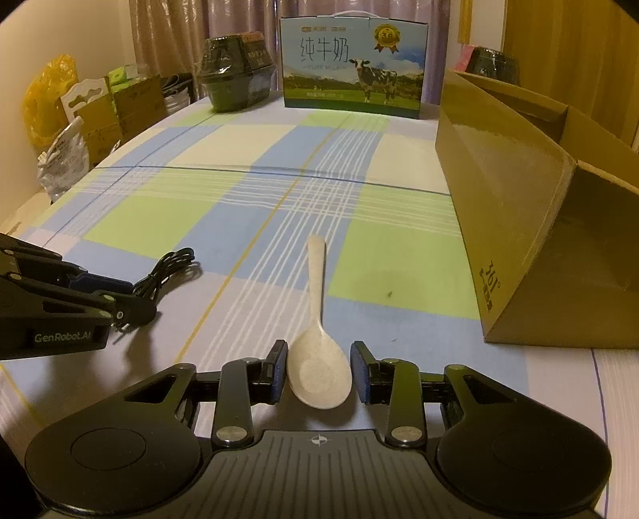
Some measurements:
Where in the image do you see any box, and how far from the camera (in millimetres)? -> (519, 224), 136 mm
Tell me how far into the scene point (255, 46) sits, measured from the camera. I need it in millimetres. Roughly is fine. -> 484
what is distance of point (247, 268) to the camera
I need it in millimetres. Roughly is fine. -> 226
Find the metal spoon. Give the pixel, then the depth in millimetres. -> Metal spoon not found.
